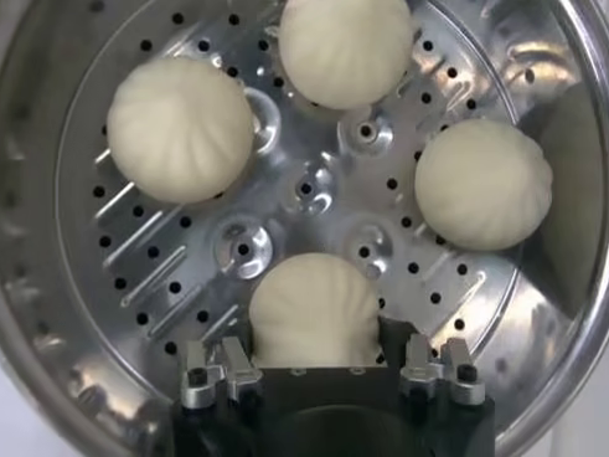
Looking at the spot at pixel (20, 214) and the spot at pixel (68, 198), the camera sits closer to the spot at pixel (20, 214).
Checking the spot at pixel (462, 375) against the spot at pixel (77, 193), the farther from the camera turns out to be the spot at pixel (77, 193).
The photo places the spot at pixel (453, 42) at a depth of 254 mm.
